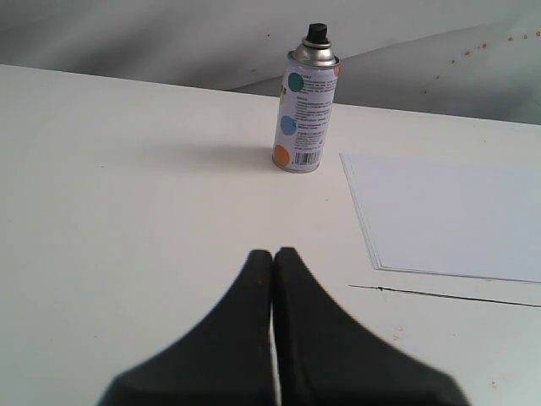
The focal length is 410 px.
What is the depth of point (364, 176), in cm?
51.4
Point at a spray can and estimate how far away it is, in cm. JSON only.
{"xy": [313, 71], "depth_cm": 43.9}
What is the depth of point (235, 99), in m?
0.668
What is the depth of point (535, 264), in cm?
40.6
